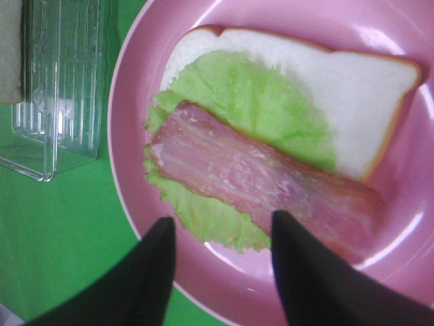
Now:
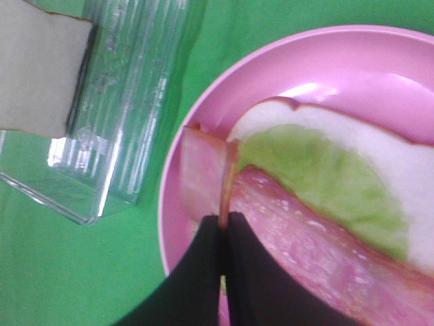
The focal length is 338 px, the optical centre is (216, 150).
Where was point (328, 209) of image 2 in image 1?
[259, 132]
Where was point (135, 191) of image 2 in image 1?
[95, 144]
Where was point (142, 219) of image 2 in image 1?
[106, 171]
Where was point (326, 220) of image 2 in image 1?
[258, 143]
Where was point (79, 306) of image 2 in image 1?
[69, 258]
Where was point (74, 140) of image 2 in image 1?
[31, 104]
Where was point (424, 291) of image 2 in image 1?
[353, 196]
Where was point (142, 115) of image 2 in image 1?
[87, 67]
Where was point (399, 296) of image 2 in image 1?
[330, 204]
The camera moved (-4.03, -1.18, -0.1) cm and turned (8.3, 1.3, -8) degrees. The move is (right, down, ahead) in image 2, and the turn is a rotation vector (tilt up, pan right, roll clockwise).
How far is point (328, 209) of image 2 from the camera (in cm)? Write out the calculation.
Match in image 1: (259, 132)
Lens distortion: small
Without the rotation = (259, 132) rotated by (-8.3, -1.3, 8) degrees = (250, 187)
Disparity in x = 250 − 328 = -78 px
Pixels from centre = 250 − 216 = 34 px
Depth = (focal length × move right − pixels from centre × move ahead) / disparity = (338 × (-4.03) − 34 × (-0.1)) / (-78) = (-1362.14 − (-3.4)) / (-78) = -1358.74 / (-78) = 17.4 cm
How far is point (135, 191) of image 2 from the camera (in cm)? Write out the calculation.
Match in image 1: (95, 144)
Lens distortion: small
Without the rotation = (95, 144) rotated by (-8.3, -1.3, 8) degrees = (84, 176)
Disparity in x = 84 − 135 = -51 px
Pixels from centre = 84 − 216 = -132 px
Depth = (focal length × move right − pixels from centre × move ahead) / disparity = (338 × (-4.03) − (-132) × (-0.1)) / (-51) = (-1362.14 − 13.2) / (-51) = -1375.34 / (-51) = 27.0 cm
